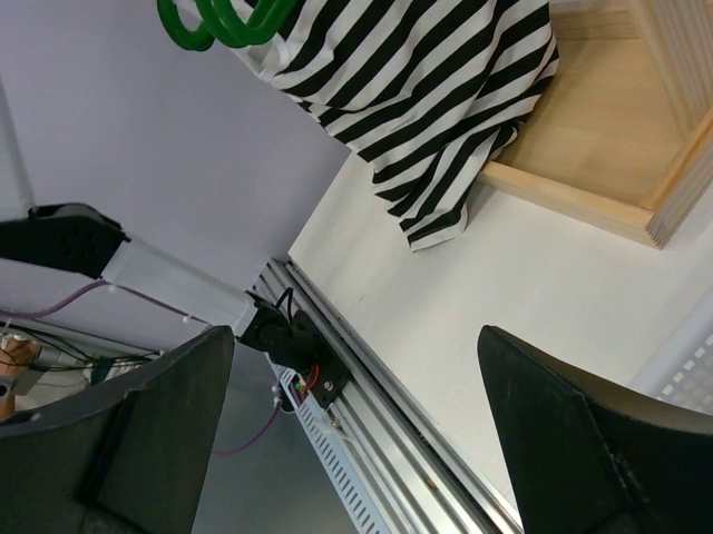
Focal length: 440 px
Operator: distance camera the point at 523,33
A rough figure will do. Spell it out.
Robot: Four hundred ninety-seven millimetres.
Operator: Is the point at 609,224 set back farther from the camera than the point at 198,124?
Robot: No.
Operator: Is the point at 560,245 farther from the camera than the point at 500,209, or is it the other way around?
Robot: The point at 500,209.
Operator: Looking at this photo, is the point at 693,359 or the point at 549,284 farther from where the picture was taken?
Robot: The point at 549,284.
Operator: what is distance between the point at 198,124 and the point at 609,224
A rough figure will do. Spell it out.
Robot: Six hundred seventy millimetres.
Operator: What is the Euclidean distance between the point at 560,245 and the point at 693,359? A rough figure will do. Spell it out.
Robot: Two hundred sixteen millimetres.
